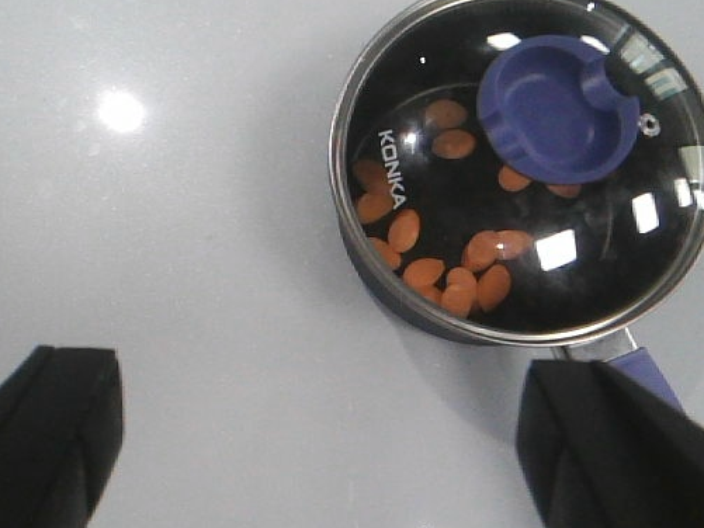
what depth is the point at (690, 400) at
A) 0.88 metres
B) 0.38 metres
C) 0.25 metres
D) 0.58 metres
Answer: B
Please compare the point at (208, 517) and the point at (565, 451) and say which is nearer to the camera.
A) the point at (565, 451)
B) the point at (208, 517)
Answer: A
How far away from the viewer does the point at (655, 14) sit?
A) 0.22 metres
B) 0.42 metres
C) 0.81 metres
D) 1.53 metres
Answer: B
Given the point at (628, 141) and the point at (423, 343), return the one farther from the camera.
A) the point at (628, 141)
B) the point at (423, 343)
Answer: B
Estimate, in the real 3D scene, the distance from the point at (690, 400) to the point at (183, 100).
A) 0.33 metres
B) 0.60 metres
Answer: A
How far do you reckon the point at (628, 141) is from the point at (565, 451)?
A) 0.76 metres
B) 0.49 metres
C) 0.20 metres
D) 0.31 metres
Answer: C
